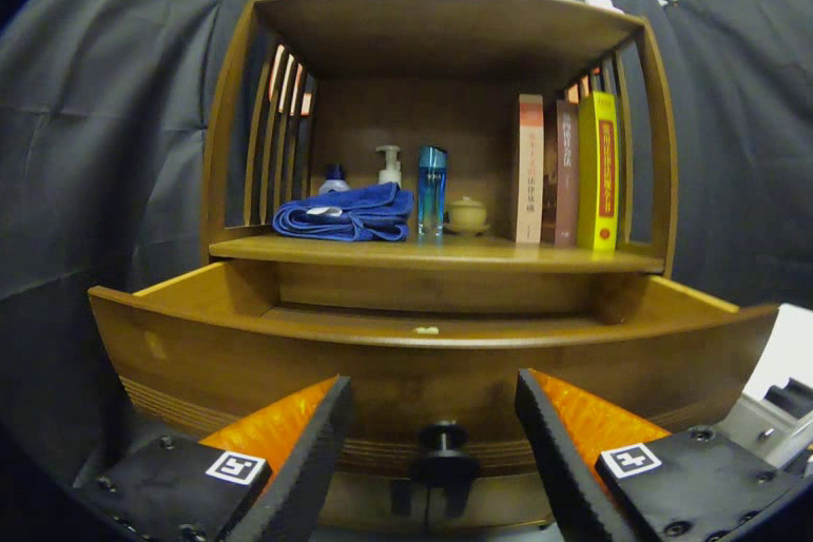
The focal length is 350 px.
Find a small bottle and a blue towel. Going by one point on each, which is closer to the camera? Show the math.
Small bottle: at (430, 154), depth ≈ 63.6 cm
Blue towel: at (373, 220), depth ≈ 45.7 cm
Depths: 45.7 < 63.6
Answer: blue towel
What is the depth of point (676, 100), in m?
1.041
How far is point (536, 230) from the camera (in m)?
0.544
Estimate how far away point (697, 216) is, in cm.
108.1
